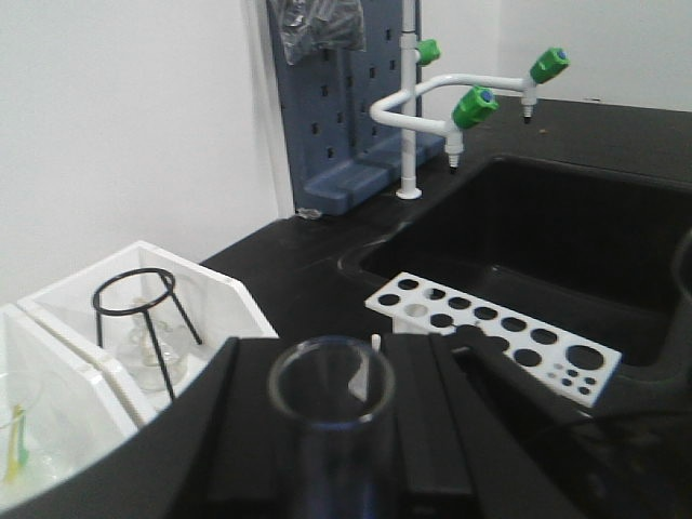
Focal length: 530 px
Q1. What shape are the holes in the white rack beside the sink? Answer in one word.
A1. Round

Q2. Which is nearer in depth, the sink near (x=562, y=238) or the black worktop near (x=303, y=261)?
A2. The black worktop

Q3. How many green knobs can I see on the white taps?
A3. There are three green knobs on the taps.

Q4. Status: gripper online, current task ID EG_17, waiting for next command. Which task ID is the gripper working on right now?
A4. The current task ID is EG_17.

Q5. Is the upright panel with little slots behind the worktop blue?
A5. Yes, it's blue.

